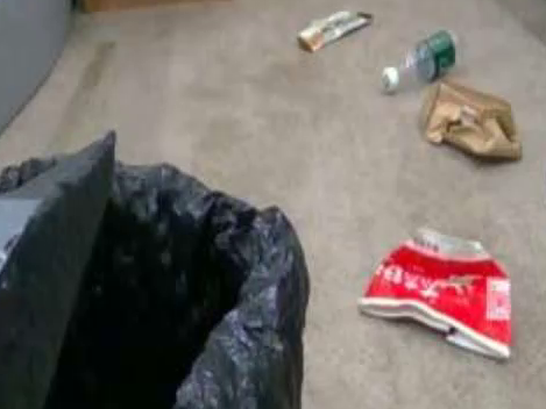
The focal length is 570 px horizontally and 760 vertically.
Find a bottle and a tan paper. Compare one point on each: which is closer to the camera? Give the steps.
Bottle: at (429, 61), depth ~ 108.1 cm
Tan paper: at (468, 119), depth ~ 90.3 cm
Depths: 90.3 < 108.1
Closer: tan paper
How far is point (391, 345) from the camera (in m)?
0.629
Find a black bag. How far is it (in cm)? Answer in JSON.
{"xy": [169, 339], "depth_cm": 38.4}
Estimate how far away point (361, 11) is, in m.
1.419
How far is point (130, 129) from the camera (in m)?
1.027
